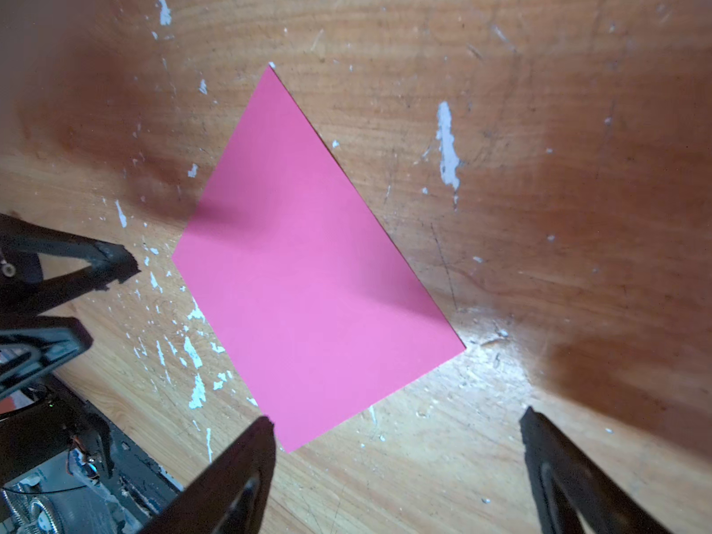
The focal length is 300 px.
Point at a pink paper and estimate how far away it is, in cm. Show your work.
Location: (326, 319)
Edge pixels: (218, 164), (376, 401)
Apparent size = sqrt((376 - 218)^2 + (401 - 164)^2) = 285 px
Real size: about 14.5 cm
Depth = focal length * real size / apparent size = 300 * 14.5 / 285 = 15.3 cm
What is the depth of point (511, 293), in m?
0.107
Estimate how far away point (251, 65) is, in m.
0.141
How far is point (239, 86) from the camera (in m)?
0.147
